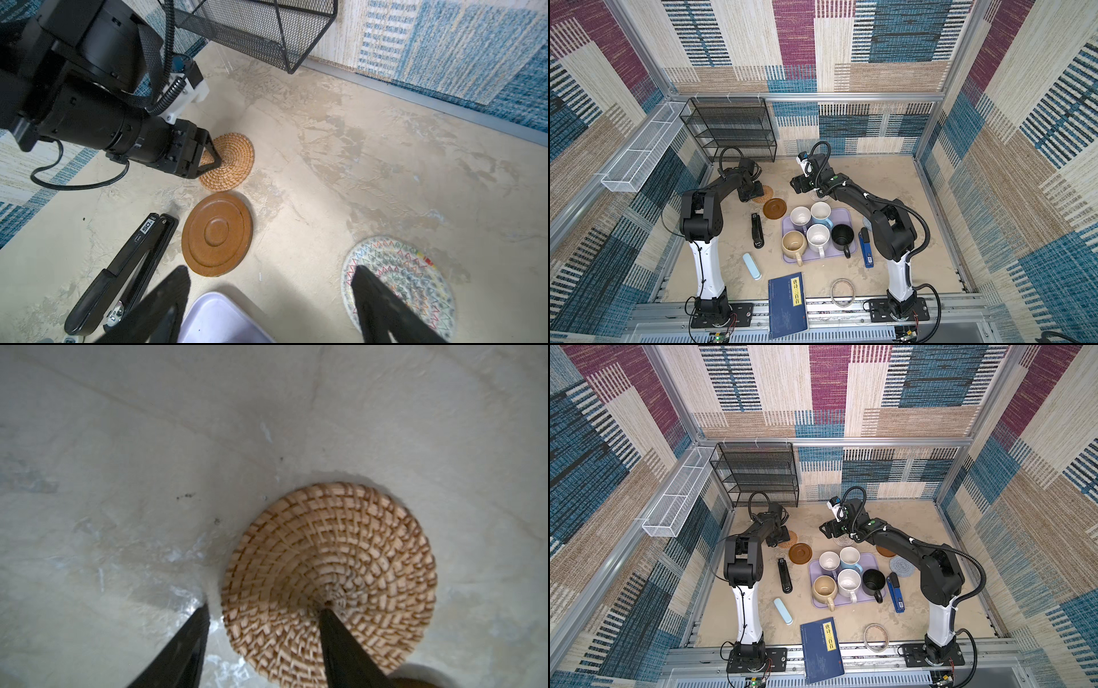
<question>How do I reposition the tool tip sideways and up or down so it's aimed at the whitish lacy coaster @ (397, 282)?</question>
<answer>13.9 cm to the right, 10.9 cm down</answer>
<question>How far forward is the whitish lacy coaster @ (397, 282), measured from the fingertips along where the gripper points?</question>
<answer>roughly 7.2 cm</answer>
